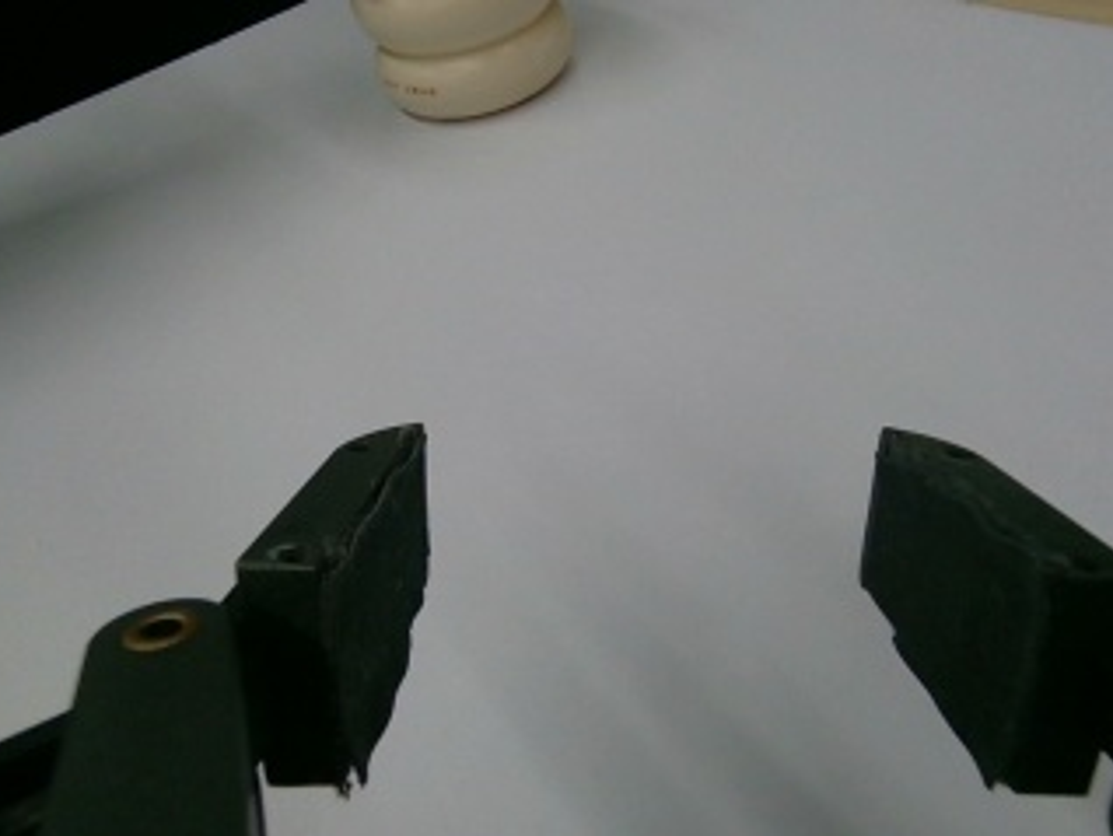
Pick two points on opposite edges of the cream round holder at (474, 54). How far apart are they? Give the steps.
Actual span ≈ 9.1 cm
Opposite edges: (379, 59), (568, 59)
Span in pixels = 568 - 379 = 189 px
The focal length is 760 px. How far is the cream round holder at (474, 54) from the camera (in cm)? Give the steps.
Distance from the camera = focal length × actual span / span in pixels = 760 × 9.1 / 189 = 36.6 cm
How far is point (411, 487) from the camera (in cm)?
9.1
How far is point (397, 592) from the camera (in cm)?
8.6
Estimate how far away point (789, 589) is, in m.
0.187
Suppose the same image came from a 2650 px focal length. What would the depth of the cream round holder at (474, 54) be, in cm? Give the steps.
Distance from the camera = focal length × actual span / span in pixels = 2650 × 9.1 / 189 = 127.6 cm
